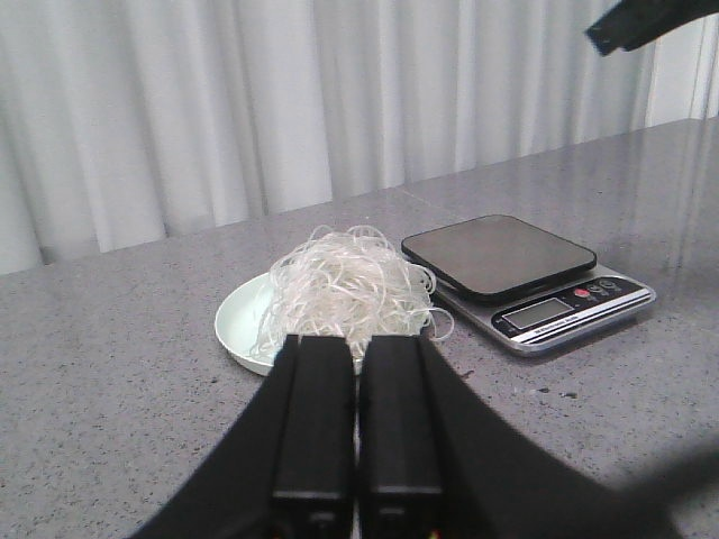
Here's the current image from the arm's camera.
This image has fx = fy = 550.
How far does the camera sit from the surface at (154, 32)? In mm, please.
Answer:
663 mm.
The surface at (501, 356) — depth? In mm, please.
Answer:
423 mm from the camera.
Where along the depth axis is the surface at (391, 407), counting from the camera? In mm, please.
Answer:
91 mm.
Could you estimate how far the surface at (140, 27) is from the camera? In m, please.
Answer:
It's roughly 0.657 m from the lens.
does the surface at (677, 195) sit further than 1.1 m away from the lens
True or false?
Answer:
false
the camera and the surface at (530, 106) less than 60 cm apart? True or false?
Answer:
false
